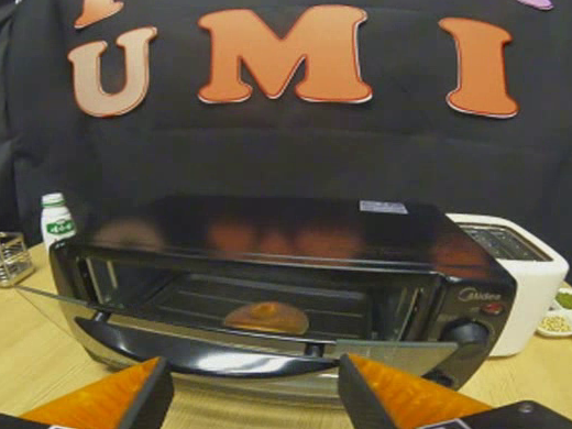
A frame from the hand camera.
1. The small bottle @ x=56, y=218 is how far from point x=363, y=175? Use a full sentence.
The distance separating point x=363, y=175 and the small bottle @ x=56, y=218 is roughly 62.6 centimeters.
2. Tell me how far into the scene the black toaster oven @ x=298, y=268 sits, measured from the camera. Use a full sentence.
The estimated depth of the black toaster oven @ x=298, y=268 from the camera is 24.5 centimeters.
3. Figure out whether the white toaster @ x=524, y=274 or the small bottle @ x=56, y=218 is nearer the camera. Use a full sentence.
When the small bottle @ x=56, y=218 and the white toaster @ x=524, y=274 are compared by distance to the camera, the closer is the white toaster.
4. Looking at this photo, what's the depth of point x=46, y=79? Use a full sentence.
Point x=46, y=79 lies at roughly 81.0 centimeters from the camera.
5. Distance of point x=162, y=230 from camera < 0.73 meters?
Yep.
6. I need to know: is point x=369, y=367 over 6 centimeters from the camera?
Yep.
